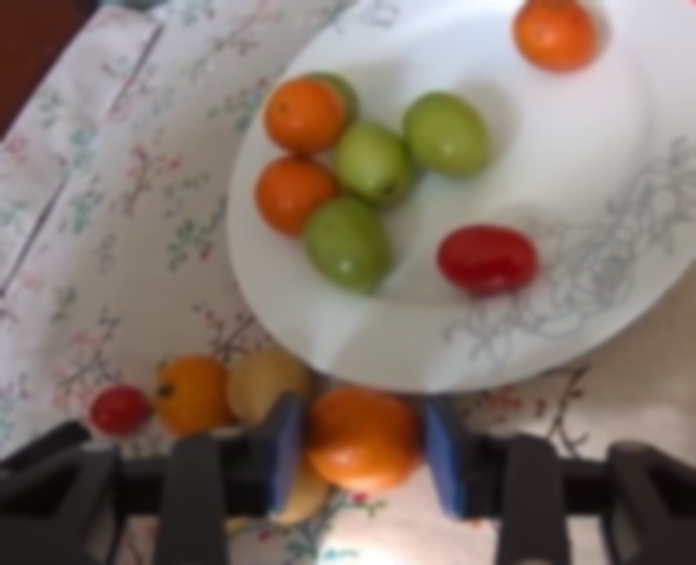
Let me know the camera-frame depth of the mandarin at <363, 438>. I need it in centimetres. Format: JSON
{"answer_cm": 13.6}

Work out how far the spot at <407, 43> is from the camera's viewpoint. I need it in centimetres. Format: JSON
{"answer_cm": 24.9}

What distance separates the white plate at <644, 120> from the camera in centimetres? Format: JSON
{"answer_cm": 17.2}

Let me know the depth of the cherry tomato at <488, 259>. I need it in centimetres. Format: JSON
{"answer_cm": 16.7}

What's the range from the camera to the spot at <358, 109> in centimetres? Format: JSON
{"answer_cm": 23.5}

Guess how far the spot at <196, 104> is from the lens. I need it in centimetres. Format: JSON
{"answer_cm": 32.7}

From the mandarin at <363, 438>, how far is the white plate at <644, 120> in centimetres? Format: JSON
{"answer_cm": 13.7}

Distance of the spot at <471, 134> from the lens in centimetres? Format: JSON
{"answer_cm": 18.8}

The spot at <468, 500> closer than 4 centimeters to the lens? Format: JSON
{"answer": false}

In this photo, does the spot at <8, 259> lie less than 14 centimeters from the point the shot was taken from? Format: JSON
{"answer": false}

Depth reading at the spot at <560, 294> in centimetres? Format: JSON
{"answer_cm": 16.1}

